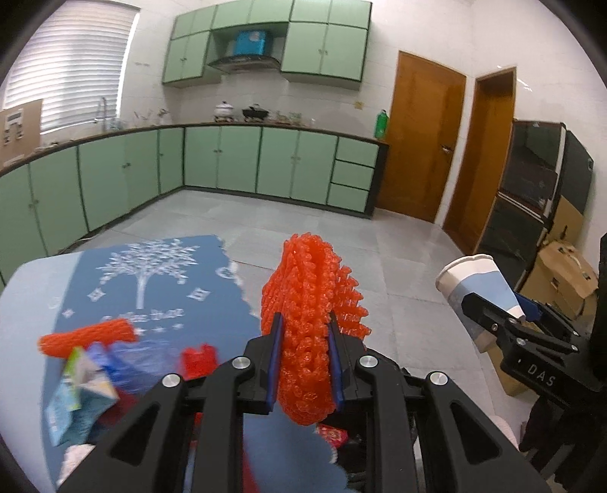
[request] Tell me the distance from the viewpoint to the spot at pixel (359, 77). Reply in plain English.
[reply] Depth: 1.63 m.
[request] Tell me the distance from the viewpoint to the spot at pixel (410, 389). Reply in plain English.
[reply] Depth: 0.06 m.
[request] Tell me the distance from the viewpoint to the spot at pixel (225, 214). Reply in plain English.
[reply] Depth: 1.87 m.
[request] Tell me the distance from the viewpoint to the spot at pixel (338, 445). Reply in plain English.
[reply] Depth: 0.48 m.
